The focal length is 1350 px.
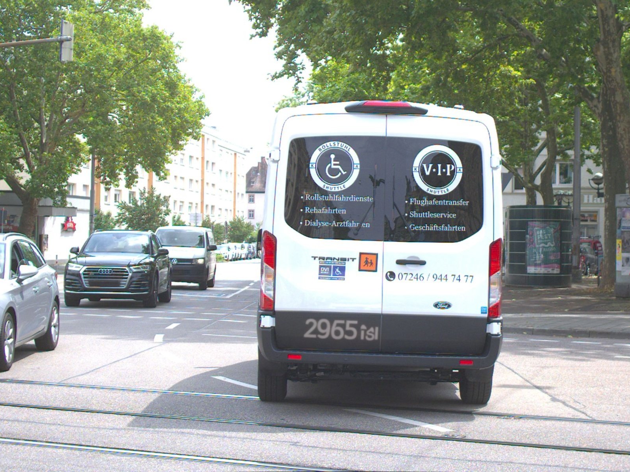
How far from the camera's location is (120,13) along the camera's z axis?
69.9 meters

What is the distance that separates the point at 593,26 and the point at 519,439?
28.8 m

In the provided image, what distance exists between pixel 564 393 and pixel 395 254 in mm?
3665

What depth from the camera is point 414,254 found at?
403 inches

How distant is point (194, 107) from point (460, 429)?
58.7 m

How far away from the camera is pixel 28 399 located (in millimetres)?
11870

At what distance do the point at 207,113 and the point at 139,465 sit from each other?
212 feet

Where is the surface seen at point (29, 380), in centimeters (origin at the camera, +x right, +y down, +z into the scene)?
(-284, 143, 1348)

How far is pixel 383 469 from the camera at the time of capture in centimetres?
853

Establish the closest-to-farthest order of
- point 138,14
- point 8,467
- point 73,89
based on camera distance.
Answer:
1. point 8,467
2. point 73,89
3. point 138,14

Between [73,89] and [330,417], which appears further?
[73,89]

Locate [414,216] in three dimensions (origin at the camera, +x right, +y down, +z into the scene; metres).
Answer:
(0.76, -0.15, 10.29)

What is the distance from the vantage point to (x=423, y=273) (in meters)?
10.2

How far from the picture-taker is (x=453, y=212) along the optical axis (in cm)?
1047

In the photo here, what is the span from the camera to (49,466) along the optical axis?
842 centimetres

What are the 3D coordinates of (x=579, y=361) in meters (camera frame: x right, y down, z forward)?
(3.35, 1.58, 17.03)

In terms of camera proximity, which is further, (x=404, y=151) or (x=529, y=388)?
(x=529, y=388)

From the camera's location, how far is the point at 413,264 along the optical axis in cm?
1024

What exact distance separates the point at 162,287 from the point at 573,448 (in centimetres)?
1933

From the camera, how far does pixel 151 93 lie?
7158 cm

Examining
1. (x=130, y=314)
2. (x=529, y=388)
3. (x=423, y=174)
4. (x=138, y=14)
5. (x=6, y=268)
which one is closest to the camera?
(x=423, y=174)

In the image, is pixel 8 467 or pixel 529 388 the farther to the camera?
pixel 529 388

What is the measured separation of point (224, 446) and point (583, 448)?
252 centimetres
